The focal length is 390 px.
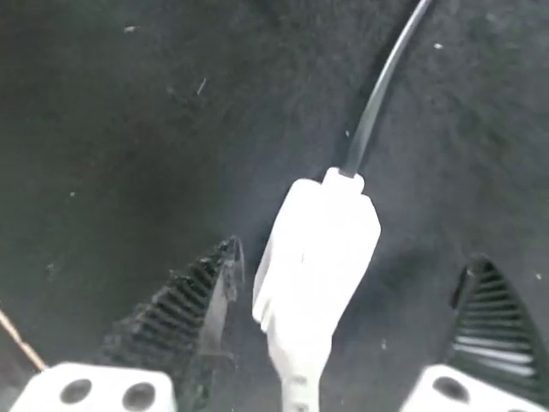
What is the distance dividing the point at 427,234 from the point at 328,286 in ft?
0.133

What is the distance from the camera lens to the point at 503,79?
109 mm

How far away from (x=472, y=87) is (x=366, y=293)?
3.19 inches

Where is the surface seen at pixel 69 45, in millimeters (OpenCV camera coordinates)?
(-57, -44, 112)

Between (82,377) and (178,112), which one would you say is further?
(178,112)

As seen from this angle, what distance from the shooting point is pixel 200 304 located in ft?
0.323

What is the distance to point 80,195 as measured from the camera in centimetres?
13.6

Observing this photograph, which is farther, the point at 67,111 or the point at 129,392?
the point at 67,111

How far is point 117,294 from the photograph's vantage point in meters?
0.158

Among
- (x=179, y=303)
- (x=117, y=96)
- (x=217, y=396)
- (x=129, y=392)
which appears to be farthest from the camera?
(x=217, y=396)

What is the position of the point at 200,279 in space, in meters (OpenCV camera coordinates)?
(-0.019, 0.021, 0.106)

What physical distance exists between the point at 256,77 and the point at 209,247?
64 mm

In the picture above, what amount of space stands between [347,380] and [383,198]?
3.70 inches

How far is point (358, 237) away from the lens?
125 millimetres

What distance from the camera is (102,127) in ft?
0.405

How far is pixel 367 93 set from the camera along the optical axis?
11.4cm

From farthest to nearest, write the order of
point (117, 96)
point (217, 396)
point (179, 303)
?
point (217, 396) > point (117, 96) > point (179, 303)

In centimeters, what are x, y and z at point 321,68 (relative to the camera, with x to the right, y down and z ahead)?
(1.5, -3.8, 11.1)

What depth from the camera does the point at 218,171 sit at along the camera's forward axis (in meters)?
0.129

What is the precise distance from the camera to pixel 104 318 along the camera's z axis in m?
0.165

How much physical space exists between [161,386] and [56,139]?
9.1 centimetres

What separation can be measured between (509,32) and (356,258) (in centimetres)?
7.6
